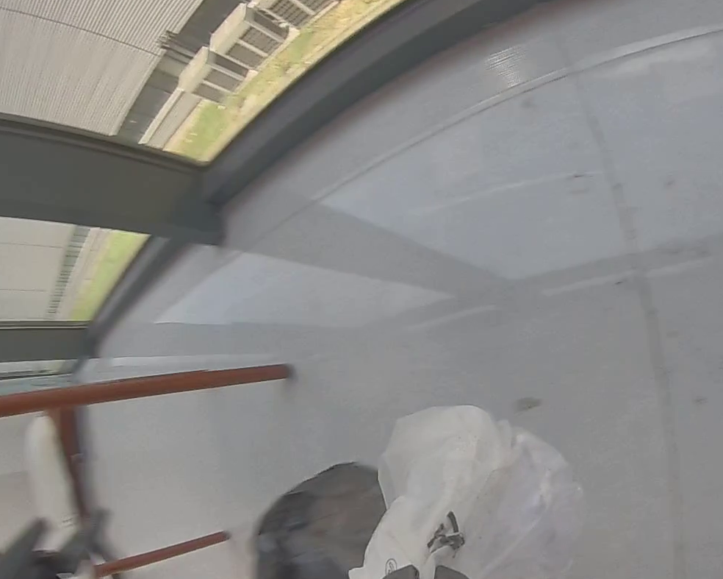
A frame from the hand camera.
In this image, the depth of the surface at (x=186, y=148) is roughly 32.9 in.
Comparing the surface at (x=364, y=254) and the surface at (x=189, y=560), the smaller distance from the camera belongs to the surface at (x=364, y=254).
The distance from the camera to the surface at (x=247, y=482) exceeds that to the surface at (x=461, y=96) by 10.4 in.
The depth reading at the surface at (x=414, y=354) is 21.1 in.
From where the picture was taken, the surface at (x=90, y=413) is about 78.7 in away.
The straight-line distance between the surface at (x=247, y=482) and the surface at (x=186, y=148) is 29.9 in.
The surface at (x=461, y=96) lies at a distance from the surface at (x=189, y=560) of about 58.7 in.
